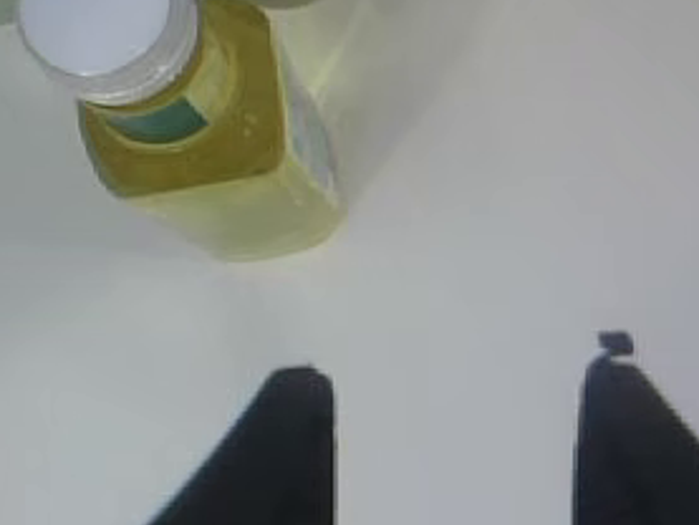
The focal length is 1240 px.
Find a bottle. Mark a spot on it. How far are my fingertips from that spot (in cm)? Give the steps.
Where the fingertips would meet: pixel (459, 493), depth ≈ 12.0 cm
Bottle: pixel (203, 129), depth ≈ 34.9 cm
Forward = object depth − fingertip depth = 34.9 − 12.0 = 22.9 cm
Right of the fingertips ≈ -6.7 cm
Down from the fingertips ≈ -3.5 cm
Straight-line distance = √(forward² + right² + down²) = √(22.9² + (-6.7)² + (-3.5)²) = 24.1 cm
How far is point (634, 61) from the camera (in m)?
0.50
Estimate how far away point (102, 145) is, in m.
0.36
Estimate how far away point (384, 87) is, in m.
0.50
